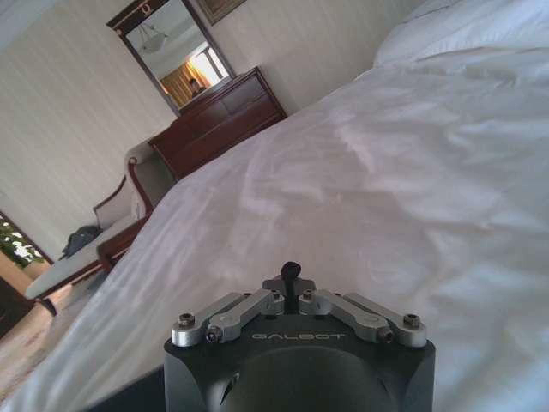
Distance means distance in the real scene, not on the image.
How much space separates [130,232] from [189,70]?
206.3 cm

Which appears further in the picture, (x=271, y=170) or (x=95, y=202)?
(x=95, y=202)

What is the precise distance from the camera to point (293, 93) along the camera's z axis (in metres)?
3.234

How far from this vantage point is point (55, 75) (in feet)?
10.394

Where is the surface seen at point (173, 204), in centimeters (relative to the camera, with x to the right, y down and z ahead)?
(-34.9, -1.6, 120.7)

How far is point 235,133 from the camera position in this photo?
2.919 metres

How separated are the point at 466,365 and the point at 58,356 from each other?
0.650 m

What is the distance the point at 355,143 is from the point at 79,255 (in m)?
3.311

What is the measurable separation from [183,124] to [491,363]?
2.949m

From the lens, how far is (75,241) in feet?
11.445

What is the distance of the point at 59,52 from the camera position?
308.7 centimetres

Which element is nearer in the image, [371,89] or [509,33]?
[509,33]

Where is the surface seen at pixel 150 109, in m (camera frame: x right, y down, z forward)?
(-1.182, -0.980, 3.288)

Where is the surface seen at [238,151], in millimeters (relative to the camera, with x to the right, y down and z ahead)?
(-123, -221, 1293)

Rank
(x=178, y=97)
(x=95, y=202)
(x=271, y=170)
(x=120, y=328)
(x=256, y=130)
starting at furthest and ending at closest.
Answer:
(x=95, y=202)
(x=178, y=97)
(x=256, y=130)
(x=271, y=170)
(x=120, y=328)

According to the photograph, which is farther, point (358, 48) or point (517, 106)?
point (358, 48)

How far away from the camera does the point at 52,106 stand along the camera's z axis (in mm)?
3279

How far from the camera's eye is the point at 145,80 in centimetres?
318.0

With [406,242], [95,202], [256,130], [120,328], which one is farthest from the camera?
[95,202]

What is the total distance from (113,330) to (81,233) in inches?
135.43

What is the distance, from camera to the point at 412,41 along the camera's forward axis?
3.290 feet

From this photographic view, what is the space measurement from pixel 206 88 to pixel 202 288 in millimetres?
3007

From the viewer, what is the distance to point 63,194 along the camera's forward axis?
3630mm
